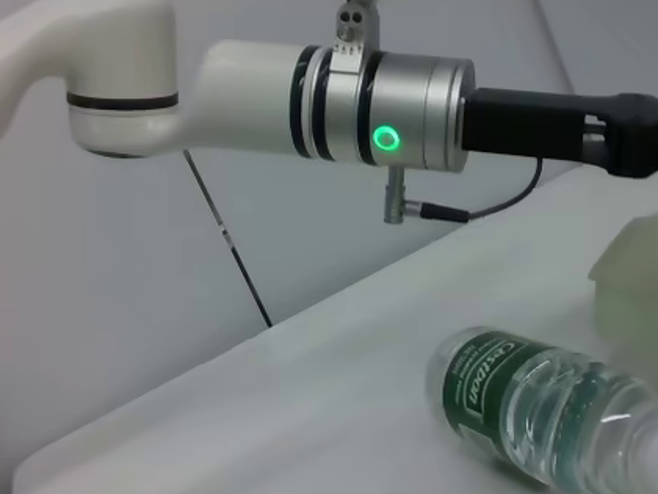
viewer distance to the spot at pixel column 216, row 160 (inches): 33.4
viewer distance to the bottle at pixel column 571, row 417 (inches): 15.4
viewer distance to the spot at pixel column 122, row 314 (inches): 32.7
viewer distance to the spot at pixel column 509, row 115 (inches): 17.0
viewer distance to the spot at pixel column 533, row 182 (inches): 36.0
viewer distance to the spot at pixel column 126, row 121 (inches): 18.1
